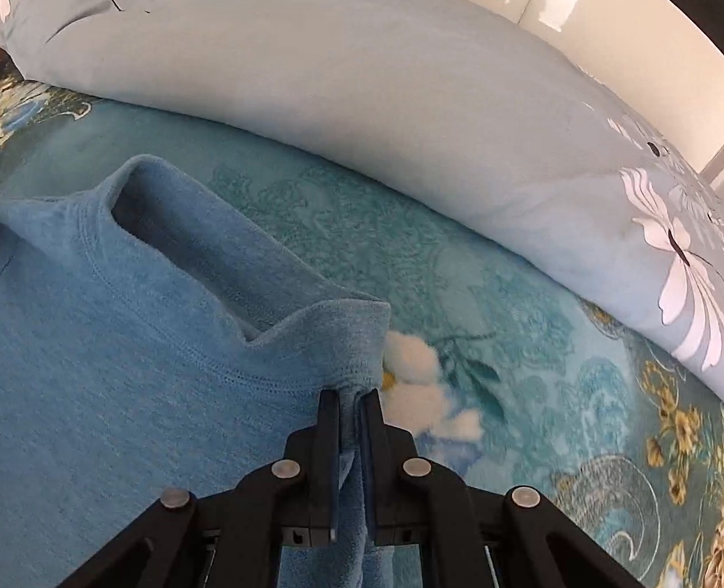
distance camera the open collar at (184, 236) It's about 0.148 m away.
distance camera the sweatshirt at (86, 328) It's about 0.130 m away.
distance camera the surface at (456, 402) It's about 0.177 m away.
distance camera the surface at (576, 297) It's about 0.242 m away.
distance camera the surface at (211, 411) It's about 0.128 m away.
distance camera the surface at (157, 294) It's about 0.125 m away.
